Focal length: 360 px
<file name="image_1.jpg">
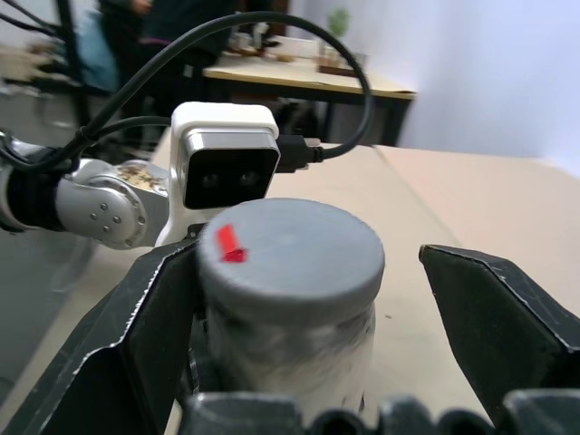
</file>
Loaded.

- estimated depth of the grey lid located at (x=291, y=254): 9 cm.
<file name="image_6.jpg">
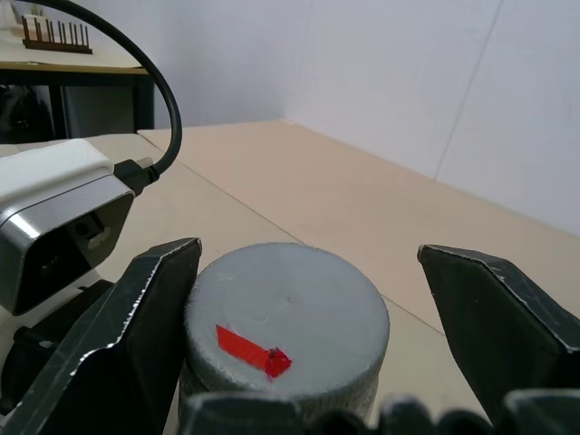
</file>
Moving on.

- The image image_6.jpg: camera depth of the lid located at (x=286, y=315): 8 cm.
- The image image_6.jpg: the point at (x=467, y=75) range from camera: 60 cm.
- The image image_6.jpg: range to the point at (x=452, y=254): 9 cm.
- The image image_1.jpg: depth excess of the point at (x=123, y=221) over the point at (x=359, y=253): 15 cm.
